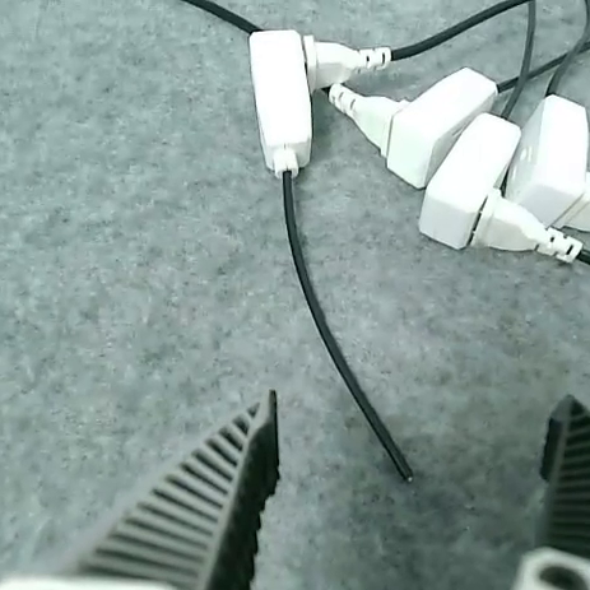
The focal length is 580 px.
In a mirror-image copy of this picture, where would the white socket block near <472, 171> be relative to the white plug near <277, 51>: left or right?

Left.

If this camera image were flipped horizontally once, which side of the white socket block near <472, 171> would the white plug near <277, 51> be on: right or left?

Right.

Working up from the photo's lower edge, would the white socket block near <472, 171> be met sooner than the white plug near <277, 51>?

Yes.

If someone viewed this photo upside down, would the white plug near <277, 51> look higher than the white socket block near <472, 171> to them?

No.

